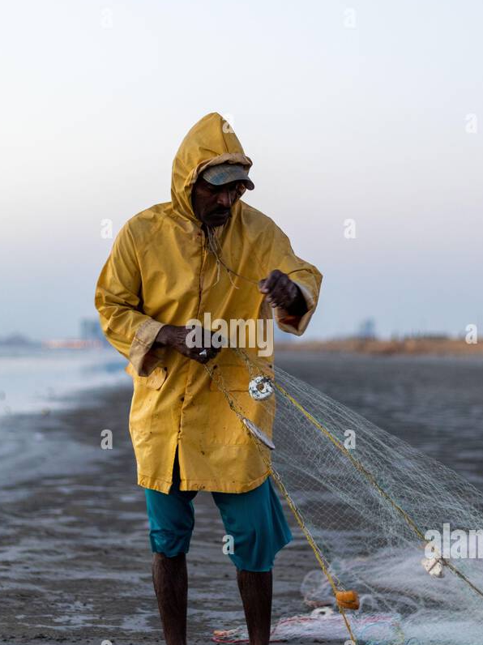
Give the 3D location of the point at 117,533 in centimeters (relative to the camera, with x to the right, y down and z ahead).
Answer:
(-93, 158, 729)

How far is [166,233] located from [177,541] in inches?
48.3

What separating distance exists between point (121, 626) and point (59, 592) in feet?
2.62

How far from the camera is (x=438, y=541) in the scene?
4094 mm

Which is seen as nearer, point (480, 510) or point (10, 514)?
point (480, 510)

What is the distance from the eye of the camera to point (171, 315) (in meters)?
3.91

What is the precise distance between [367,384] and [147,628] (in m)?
28.5

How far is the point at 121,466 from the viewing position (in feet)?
37.6

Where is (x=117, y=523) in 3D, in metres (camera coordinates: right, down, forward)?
(-0.98, 1.59, 7.71)

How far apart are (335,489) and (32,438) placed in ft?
34.4

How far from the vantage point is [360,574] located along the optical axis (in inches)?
216

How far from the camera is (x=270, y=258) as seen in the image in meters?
4.02

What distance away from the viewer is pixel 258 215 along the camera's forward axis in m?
4.07

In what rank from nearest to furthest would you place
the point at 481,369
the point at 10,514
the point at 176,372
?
1. the point at 176,372
2. the point at 10,514
3. the point at 481,369

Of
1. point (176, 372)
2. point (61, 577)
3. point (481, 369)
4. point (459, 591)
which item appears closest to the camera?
point (176, 372)

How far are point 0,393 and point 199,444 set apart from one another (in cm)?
2248

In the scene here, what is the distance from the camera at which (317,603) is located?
5.22 metres

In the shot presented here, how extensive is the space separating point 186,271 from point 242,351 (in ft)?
1.27

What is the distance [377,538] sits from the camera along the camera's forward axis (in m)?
7.03

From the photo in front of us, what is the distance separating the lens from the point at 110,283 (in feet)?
12.9

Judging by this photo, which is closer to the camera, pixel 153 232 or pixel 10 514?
pixel 153 232

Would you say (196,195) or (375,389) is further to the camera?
(375,389)

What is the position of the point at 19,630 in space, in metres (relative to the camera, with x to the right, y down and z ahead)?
(-1.04, 1.45, 4.56)
